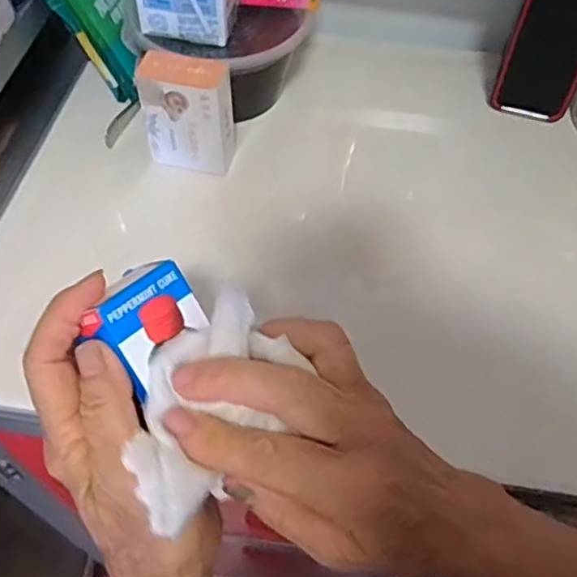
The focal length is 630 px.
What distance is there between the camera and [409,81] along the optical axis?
21.62 inches

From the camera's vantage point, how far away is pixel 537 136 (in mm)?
507

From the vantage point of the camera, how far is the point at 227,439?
0.260 m

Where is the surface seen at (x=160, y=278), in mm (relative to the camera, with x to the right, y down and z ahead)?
(-55, -6, 279)

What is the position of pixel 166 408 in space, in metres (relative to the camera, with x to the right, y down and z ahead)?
(-0.050, 0.047, 0.268)

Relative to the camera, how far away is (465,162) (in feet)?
1.664

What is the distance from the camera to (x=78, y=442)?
26.2 centimetres

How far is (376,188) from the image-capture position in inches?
19.39

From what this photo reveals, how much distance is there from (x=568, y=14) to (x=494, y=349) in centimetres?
25.8

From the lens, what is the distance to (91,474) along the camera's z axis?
258 millimetres

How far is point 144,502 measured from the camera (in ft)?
0.820

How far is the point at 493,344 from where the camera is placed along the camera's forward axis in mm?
423

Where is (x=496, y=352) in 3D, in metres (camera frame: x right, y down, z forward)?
(0.138, 0.040, 0.421)
